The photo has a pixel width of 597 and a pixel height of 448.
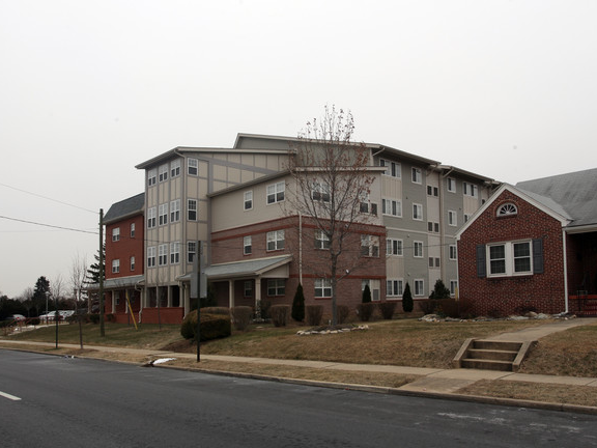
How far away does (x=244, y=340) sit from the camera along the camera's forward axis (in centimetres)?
2189

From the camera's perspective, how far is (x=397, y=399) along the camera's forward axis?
10858 mm

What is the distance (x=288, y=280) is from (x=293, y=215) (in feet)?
13.2

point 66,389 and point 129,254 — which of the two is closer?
point 66,389

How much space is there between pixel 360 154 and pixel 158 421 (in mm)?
15792

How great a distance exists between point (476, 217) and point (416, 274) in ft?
53.2

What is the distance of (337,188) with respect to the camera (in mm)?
22682

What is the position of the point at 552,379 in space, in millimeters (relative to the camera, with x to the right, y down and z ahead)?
(5202, 3169, 11540)

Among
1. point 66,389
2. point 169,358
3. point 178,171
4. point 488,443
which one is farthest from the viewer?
point 178,171

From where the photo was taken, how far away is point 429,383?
11996 mm

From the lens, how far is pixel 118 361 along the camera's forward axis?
21166mm

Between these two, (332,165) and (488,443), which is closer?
(488,443)

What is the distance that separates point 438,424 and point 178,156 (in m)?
35.9

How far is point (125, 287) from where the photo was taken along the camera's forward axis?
47.7 meters

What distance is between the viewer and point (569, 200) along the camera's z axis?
26.9m

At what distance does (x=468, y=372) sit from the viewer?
512 inches

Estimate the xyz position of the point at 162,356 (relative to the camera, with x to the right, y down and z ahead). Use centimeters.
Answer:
(-518, 502, 2121)

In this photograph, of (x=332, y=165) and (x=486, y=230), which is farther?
(x=486, y=230)

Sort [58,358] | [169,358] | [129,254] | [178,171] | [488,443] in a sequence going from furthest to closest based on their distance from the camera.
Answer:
[129,254], [178,171], [58,358], [169,358], [488,443]

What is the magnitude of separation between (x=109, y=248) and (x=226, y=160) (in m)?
18.4

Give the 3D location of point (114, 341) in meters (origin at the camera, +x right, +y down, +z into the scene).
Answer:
(-9.95, 6.36, 30.17)

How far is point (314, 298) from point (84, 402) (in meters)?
24.4

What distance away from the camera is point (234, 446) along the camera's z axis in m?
7.02
